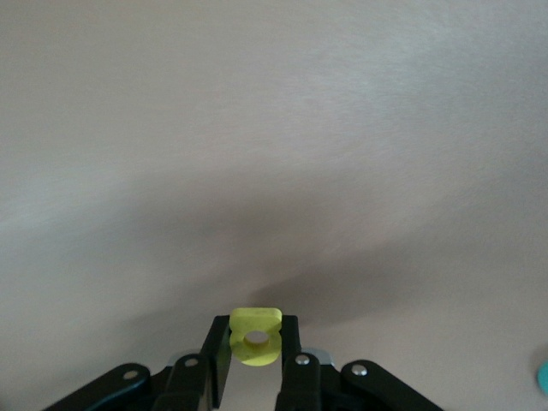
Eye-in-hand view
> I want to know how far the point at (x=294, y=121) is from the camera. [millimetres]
158mm
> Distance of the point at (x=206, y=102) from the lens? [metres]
0.157m
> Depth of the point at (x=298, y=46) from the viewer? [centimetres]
15.2cm
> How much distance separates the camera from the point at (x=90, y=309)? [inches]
6.9in
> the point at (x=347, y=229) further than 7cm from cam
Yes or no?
yes
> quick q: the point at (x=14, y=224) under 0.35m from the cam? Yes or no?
yes
